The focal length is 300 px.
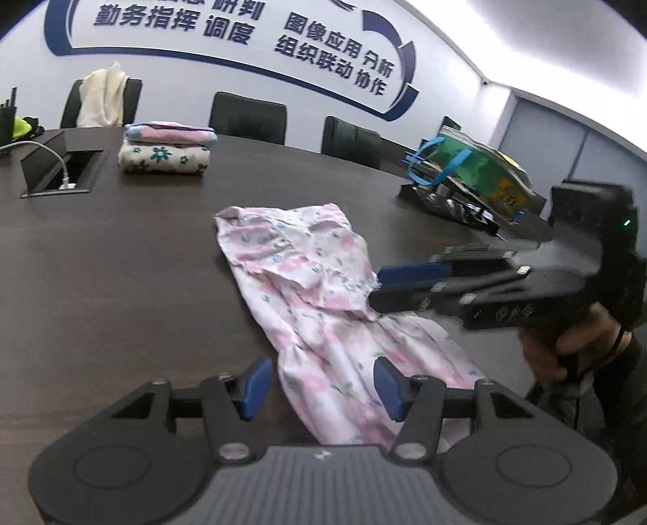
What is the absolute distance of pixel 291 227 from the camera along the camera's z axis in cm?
29.2

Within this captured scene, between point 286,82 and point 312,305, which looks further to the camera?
point 286,82

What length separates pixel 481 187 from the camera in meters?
0.748

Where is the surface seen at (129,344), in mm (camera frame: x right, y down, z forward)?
(-120, 32, 155)

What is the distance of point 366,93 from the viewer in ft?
8.877

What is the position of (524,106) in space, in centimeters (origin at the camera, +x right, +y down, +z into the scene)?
(303.9, -283.8, 312.5)

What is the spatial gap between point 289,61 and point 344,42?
2.114 feet

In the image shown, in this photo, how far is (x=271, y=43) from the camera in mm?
1926

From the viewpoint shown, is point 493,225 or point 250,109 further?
point 250,109

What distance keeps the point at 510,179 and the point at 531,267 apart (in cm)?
75.4

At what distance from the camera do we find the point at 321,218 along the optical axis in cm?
34.1

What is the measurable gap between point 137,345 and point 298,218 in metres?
0.230

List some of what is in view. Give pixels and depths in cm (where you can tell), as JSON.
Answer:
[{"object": "cream cloth", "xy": [101, 96]}, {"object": "dark brown conference table", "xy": [121, 282], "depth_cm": 19.4}]

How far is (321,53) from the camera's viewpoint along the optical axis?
2.190 meters

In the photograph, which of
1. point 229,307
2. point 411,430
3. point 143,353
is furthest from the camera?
point 229,307

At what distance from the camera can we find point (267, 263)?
257 mm

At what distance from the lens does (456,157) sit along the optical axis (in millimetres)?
731

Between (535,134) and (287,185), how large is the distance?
4.588 metres
